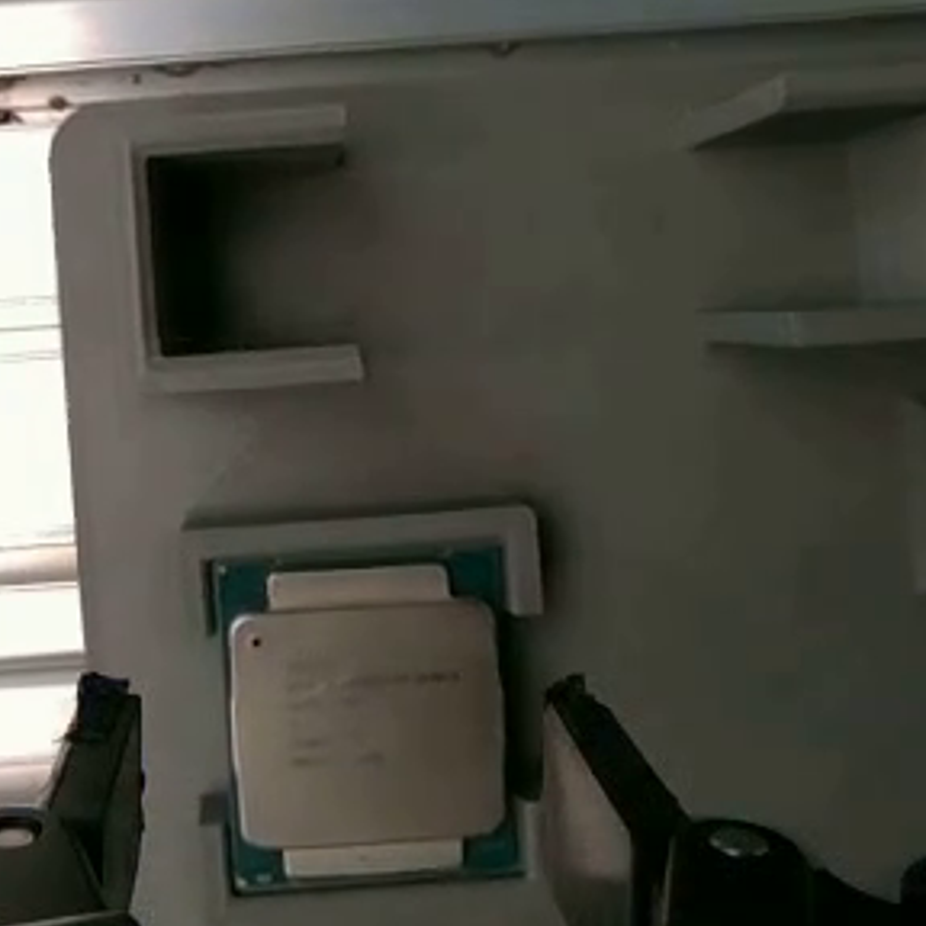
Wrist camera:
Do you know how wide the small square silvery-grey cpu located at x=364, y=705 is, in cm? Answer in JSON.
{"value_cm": 4.3}
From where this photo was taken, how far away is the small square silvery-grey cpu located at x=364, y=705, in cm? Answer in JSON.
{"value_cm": 20.0}
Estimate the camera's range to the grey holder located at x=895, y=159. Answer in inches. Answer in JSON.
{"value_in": 7.9}
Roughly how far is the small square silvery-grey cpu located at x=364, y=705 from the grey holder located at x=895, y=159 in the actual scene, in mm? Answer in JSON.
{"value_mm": 120}
